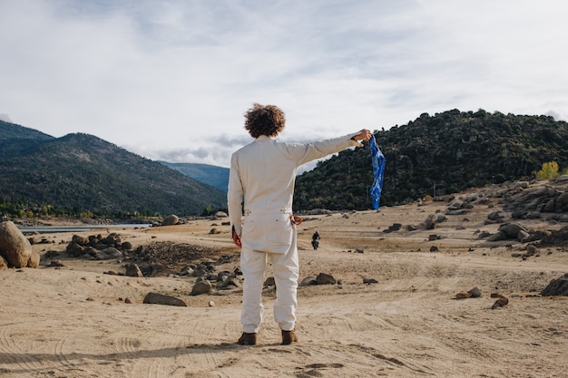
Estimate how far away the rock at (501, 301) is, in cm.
817.2
